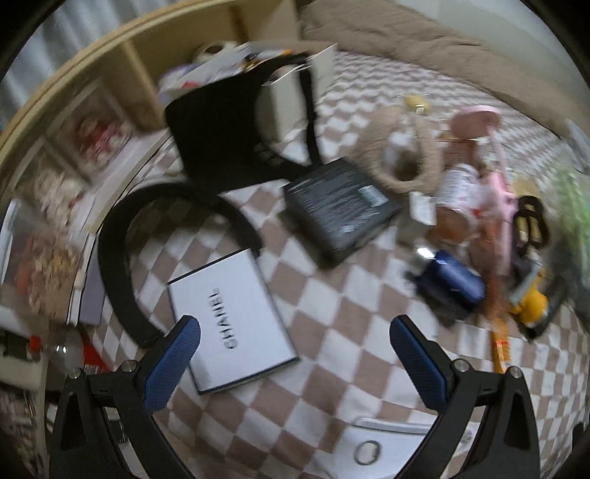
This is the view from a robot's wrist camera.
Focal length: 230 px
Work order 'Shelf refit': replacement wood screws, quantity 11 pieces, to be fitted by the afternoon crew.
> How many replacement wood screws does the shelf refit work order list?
11 pieces
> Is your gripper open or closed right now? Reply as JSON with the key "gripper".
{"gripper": "open"}
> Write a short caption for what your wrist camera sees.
Assorted items on a checkered cloth
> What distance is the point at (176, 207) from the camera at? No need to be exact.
The point at (176, 207) sits about 333 millimeters away.
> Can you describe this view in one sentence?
Two gripper fingers with blue pads reach over a brown-and-white checkered cloth holding a white Chanel box, a black box, a black curved band and a cluster of small colourful items, with a wooden shelf on the left.
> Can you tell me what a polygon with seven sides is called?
A heptagon
